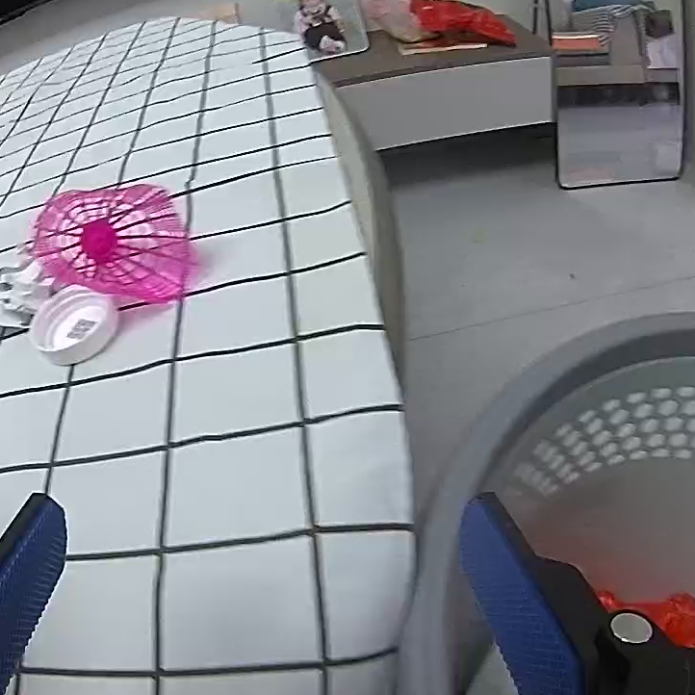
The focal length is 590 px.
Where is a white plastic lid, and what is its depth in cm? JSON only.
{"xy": [75, 323], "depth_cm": 25.3}
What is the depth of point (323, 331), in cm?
21.5
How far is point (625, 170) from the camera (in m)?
1.324
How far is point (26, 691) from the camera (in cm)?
14.7
